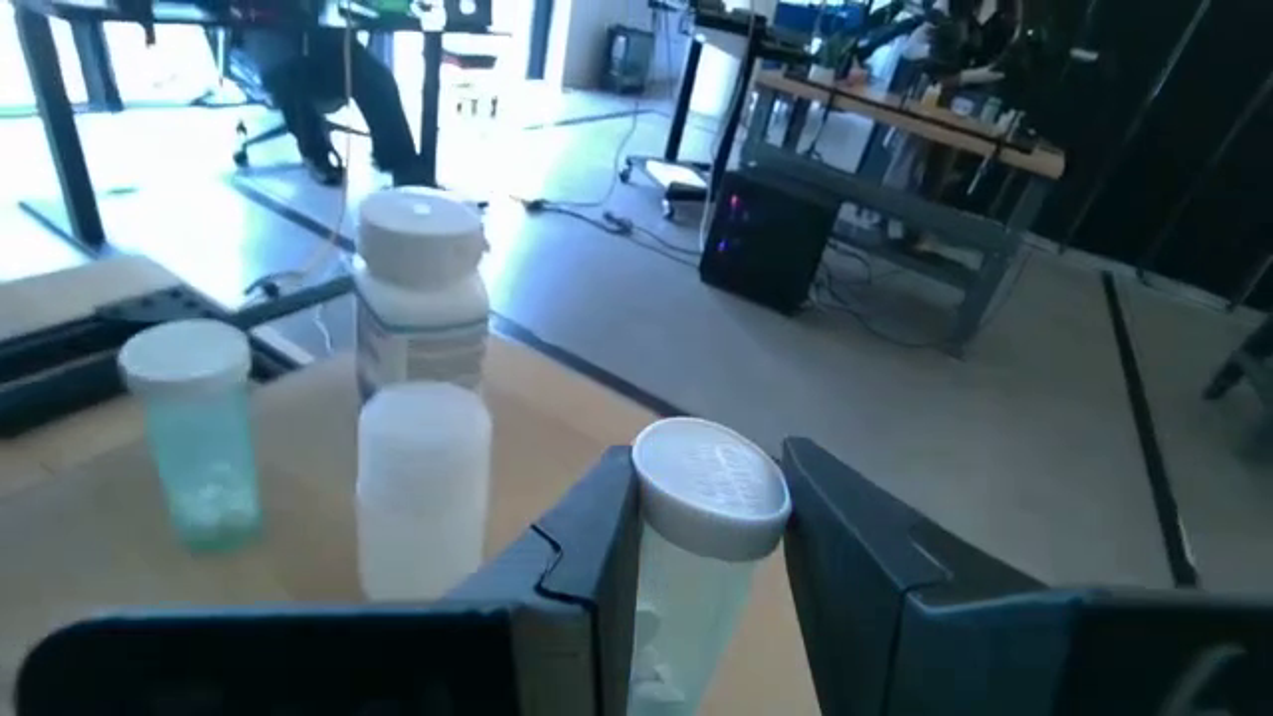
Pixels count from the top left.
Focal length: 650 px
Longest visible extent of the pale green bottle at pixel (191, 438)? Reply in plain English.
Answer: It measures roughly 67 mm.
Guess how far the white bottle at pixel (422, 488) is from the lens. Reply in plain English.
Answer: The white bottle at pixel (422, 488) sits about 158 mm away.
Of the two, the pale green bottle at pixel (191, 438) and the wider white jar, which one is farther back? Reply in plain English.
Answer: The wider white jar is more distant.
